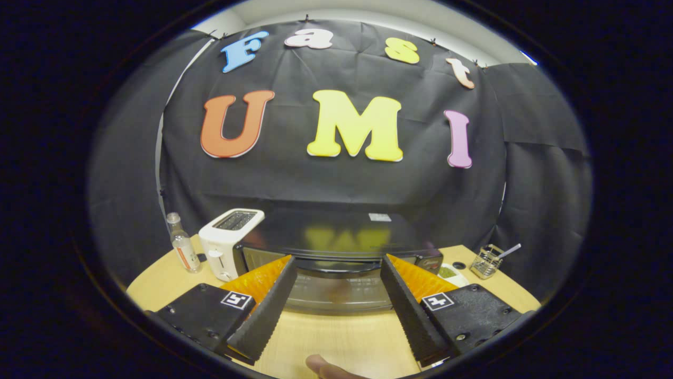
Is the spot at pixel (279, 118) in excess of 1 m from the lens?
Nope
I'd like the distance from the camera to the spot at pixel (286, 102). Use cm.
53.6 cm.
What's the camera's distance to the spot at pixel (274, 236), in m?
Approximately 0.259 m.
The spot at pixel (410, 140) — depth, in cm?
Approximately 59.2 cm.
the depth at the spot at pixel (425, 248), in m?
0.236 m from the camera.
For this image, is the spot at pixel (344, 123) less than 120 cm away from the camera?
Yep
